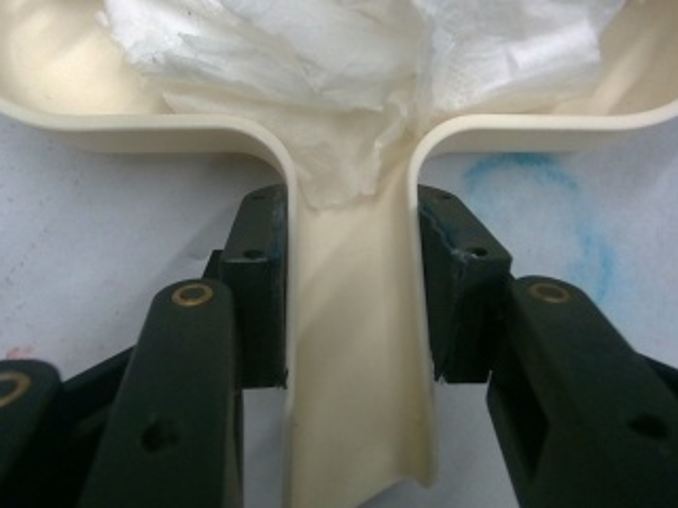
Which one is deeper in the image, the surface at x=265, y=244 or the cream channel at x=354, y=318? The cream channel at x=354, y=318
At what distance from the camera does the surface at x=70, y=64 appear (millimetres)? 101 millimetres
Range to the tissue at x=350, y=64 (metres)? 0.095 metres
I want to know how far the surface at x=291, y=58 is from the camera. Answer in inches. 3.7 inches
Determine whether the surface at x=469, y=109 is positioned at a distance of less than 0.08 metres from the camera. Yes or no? No
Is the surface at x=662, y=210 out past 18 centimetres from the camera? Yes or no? No
